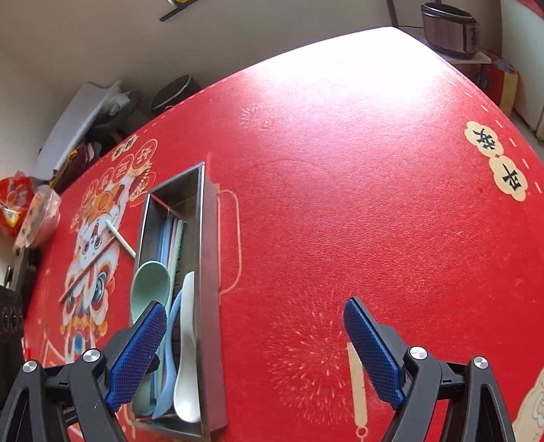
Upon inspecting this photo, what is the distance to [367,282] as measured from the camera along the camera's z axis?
0.187 meters

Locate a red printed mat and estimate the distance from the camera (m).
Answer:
[377,174], 0.229 m

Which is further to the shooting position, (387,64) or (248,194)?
(387,64)

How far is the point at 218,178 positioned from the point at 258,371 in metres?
0.233

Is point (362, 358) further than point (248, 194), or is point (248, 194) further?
point (248, 194)

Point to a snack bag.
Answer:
[5, 210]

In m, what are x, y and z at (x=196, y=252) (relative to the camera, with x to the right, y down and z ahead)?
(-0.068, 0.028, 0.214)

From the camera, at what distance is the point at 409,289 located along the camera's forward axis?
0.170 meters

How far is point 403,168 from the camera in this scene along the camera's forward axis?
22.2cm

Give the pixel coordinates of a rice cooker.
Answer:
[451,26]

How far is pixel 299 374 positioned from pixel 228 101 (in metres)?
0.427

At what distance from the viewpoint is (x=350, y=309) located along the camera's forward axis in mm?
106

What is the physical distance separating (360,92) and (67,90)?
59.09 inches

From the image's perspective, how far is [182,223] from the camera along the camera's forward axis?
293 mm

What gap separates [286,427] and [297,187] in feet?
0.755

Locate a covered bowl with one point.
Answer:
(41, 218)

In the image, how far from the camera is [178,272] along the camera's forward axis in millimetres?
265

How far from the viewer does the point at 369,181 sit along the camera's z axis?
22.9 centimetres

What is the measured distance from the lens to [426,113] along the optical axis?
0.240 m

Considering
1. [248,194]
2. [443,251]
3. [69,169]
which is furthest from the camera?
[69,169]

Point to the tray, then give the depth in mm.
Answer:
(211, 294), 214 mm

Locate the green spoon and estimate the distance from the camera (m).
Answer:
[151,286], 0.200 m

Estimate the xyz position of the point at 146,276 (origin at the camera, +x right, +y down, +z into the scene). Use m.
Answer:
(-0.112, 0.049, 0.197)
